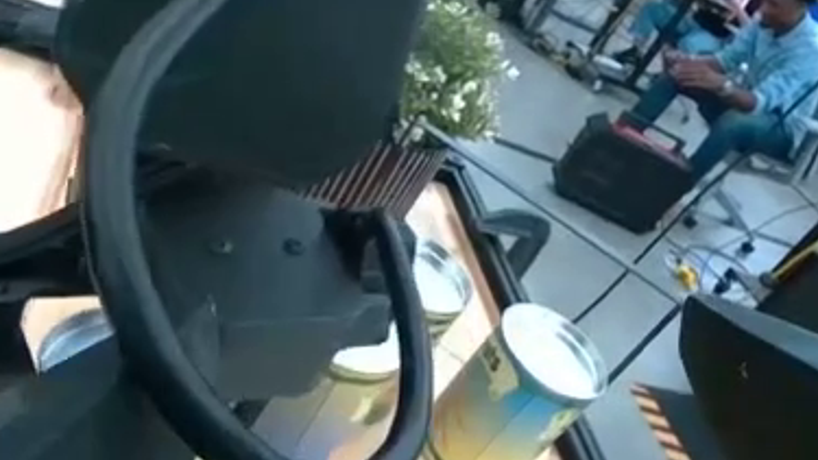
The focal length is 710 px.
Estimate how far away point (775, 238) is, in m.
3.737
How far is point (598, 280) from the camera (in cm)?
272.2
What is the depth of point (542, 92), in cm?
419.9
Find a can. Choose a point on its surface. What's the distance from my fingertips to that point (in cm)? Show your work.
Where the fingertips would meet: pixel (462, 318), depth ~ 10.9 cm
Can: pixel (533, 378), depth ~ 36.6 cm
Ahead = object depth - fingertip depth = 36.6 - 10.9 = 25.7 cm
Right of the fingertips ~ 6.2 cm
Down from the fingertips ~ 7.5 cm
Straight-line distance = sqrt(ahead**2 + right**2 + down**2) = sqrt(25.7**2 + 6.2**2 + 7.5**2) = 27.5 cm
